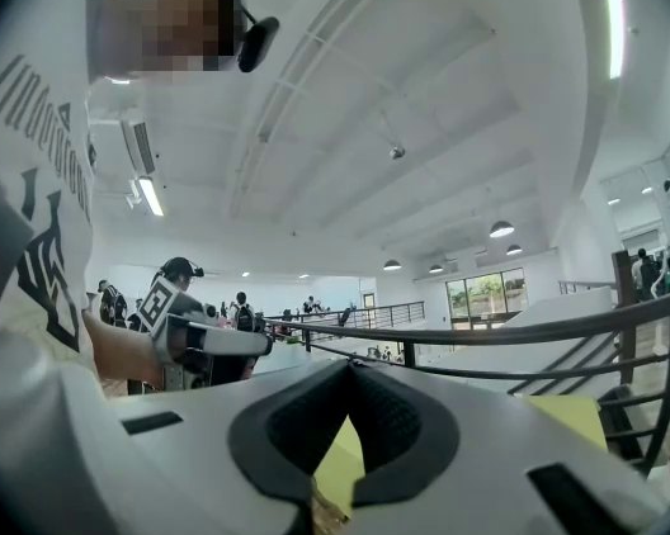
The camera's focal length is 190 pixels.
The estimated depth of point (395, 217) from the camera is 5.32 meters.
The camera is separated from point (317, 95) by 1.95 meters.
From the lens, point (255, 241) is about 5.09 meters away.
